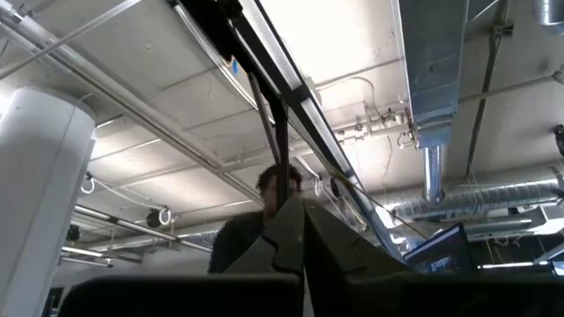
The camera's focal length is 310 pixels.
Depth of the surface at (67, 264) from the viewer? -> Roughly 353.7 centimeters.
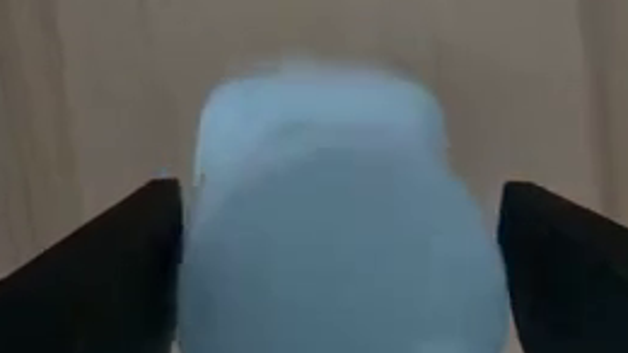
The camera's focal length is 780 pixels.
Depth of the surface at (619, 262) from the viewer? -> Roughly 8.2 centimeters.
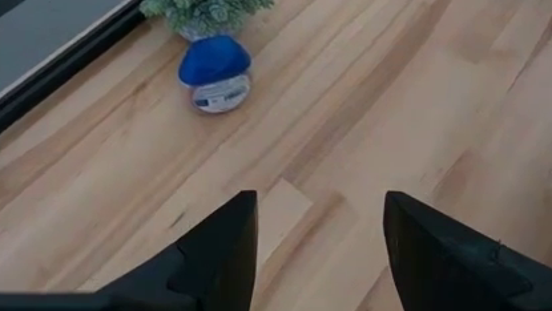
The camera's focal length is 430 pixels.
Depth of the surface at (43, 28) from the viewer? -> Roughly 152.1 centimeters.
